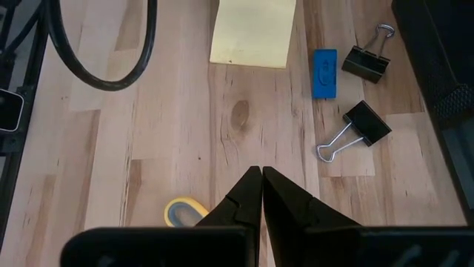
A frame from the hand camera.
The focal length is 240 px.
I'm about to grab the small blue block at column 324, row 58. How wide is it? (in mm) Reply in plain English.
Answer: The width across the small blue block at column 324, row 58 works out to 19 millimeters.
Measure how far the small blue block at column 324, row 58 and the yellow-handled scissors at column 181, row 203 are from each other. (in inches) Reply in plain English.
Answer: The actual distance between the small blue block at column 324, row 58 and the yellow-handled scissors at column 181, row 203 is close to 7.1 inches.
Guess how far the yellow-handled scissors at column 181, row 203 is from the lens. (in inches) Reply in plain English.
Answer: From the viewpoint of this photo, the yellow-handled scissors at column 181, row 203 is 8.1 inches away.
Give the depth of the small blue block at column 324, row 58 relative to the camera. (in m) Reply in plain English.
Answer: The camera is separated from the small blue block at column 324, row 58 by 0.214 meters.
